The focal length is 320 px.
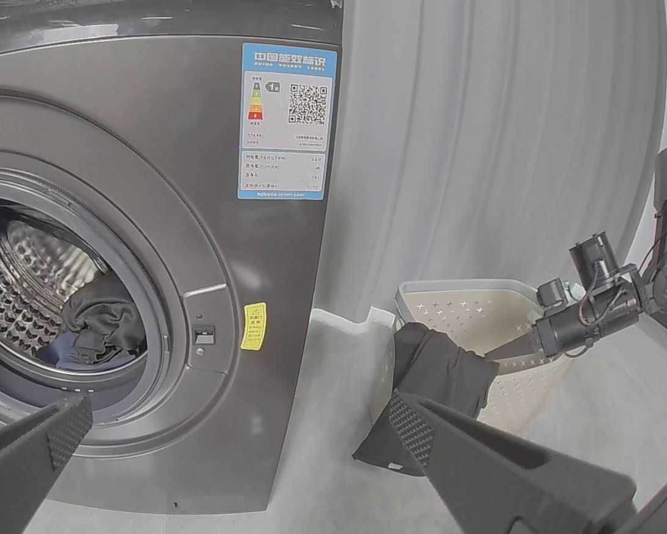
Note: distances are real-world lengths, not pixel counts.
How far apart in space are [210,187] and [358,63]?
2.514ft

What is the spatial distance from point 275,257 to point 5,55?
0.264 m

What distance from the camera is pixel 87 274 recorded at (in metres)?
0.498

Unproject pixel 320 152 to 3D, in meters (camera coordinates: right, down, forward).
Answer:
(-0.007, -0.085, 0.229)

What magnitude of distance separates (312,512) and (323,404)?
0.284 m

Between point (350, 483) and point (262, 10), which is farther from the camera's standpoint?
point (350, 483)

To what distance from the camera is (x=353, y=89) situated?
2.674 feet

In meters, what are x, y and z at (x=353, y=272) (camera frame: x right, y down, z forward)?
(0.064, 0.018, 1.049)

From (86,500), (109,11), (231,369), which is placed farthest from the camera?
(86,500)

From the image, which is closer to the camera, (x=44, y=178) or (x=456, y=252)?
(x=44, y=178)

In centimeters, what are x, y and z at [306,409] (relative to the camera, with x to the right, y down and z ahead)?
(-5.4, 36.0, 78.2)

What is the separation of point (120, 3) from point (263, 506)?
2.364 ft

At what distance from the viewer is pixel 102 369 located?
358mm

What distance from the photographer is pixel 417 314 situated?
2.442 feet

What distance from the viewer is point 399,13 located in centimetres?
69.3

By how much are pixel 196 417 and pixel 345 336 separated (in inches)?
30.33

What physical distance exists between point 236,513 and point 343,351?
0.573m

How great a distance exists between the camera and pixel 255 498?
0.478 metres

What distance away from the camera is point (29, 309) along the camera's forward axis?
43.7 centimetres

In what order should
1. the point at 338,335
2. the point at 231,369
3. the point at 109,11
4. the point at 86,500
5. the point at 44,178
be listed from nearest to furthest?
the point at 109,11
the point at 44,178
the point at 231,369
the point at 86,500
the point at 338,335

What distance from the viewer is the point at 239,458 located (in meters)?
0.394

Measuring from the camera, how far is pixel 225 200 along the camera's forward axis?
222mm

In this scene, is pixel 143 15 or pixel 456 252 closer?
pixel 143 15
